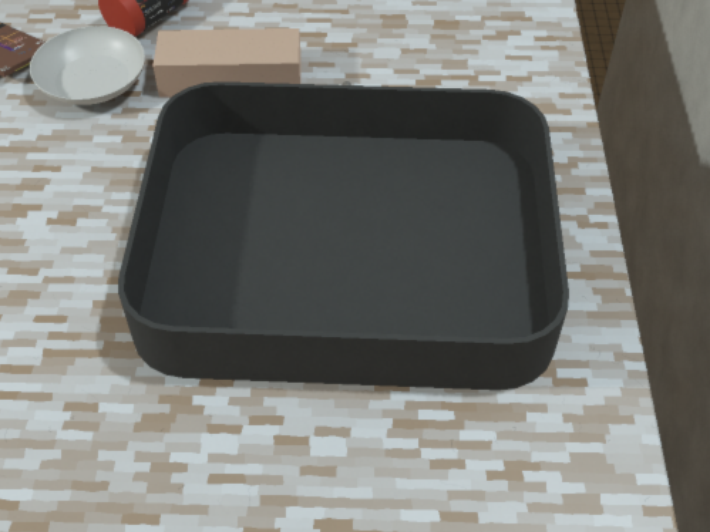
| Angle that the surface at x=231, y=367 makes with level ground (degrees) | 90 |
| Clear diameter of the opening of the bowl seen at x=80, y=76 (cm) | 11.5 |
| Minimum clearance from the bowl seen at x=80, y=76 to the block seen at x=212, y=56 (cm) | 1.3 |
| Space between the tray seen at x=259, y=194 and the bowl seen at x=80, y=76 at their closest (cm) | 8.2 |
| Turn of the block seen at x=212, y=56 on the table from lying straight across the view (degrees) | 2 |
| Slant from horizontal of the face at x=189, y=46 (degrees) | 0 |
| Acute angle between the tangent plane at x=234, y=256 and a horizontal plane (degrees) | 0 |
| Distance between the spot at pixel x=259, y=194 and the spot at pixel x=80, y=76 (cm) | 25.8 |
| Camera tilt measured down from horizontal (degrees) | 51 |
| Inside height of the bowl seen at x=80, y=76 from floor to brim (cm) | 2.3 |
